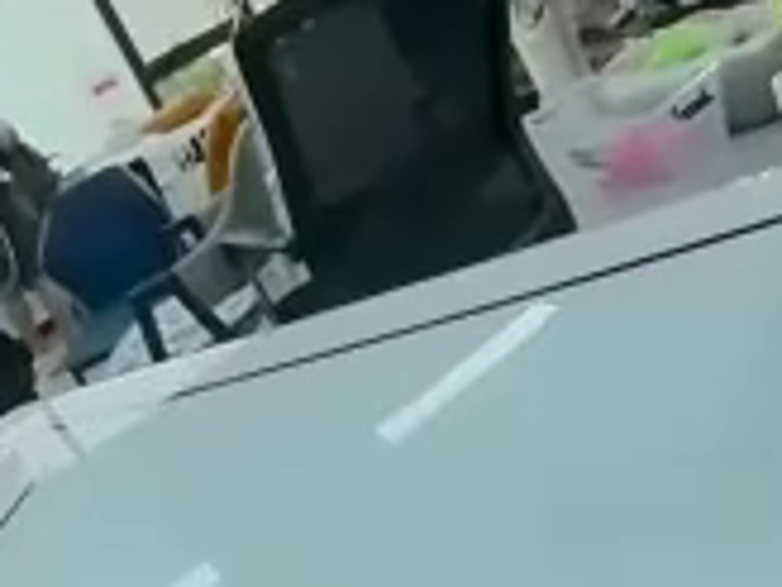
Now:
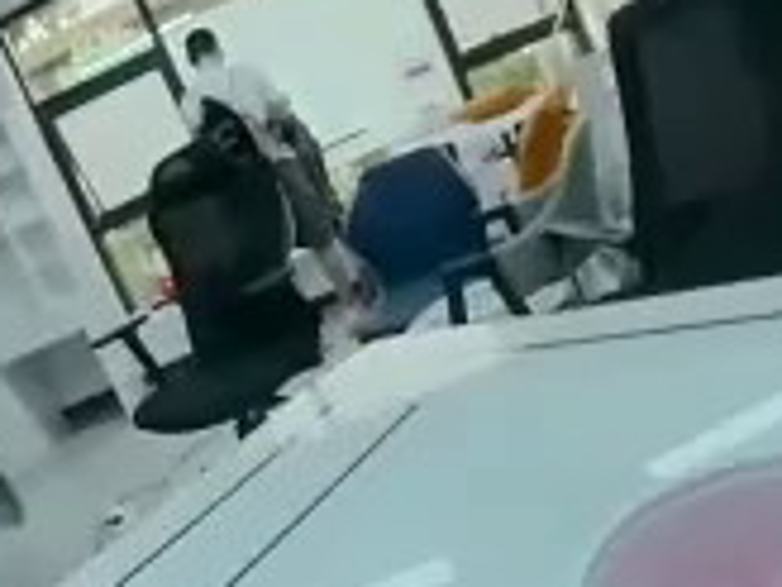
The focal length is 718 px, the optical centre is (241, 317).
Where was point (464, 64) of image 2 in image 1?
[151, 75]
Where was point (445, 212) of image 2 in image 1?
[133, 233]
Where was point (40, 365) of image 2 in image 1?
out of view
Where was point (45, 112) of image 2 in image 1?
out of view
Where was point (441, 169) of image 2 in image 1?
[126, 188]
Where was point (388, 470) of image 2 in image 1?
out of view
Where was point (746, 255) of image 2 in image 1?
[406, 238]
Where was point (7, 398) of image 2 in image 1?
out of view
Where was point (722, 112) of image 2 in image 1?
[360, 110]
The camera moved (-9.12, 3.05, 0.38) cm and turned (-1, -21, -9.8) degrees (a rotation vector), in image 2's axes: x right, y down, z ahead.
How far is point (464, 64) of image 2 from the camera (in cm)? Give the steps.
In image 1: (151, 75)
Lens distortion: too large to triangulate
Depth by eye ≈ 418.0 cm
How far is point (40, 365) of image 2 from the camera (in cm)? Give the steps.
In image 1: out of view, so can't triangulate
Depth by eye ≈ 434.0 cm
